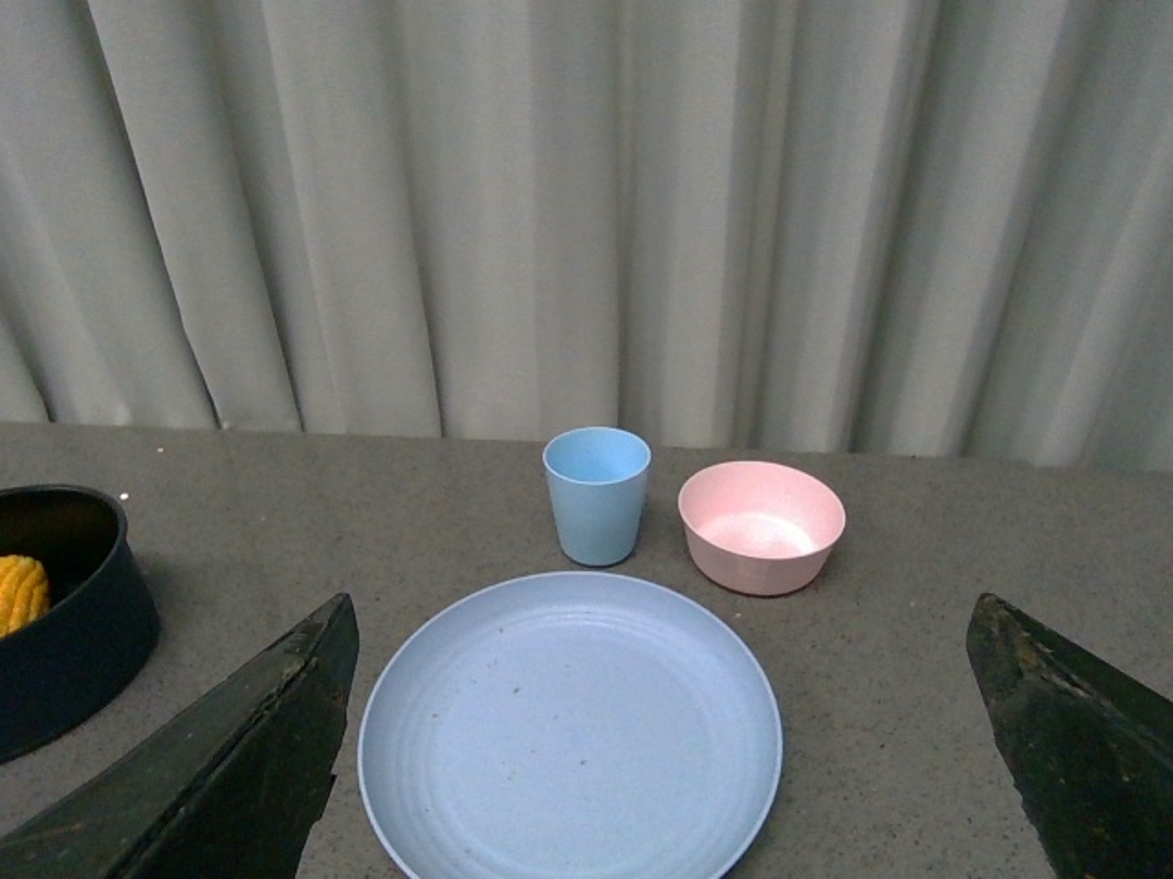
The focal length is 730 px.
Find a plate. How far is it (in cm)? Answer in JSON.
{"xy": [572, 724], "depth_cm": 41.8}
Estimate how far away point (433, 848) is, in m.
0.350
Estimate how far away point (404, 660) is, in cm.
42.9
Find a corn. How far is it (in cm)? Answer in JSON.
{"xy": [22, 575], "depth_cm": 47.9}
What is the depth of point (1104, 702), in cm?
7.6
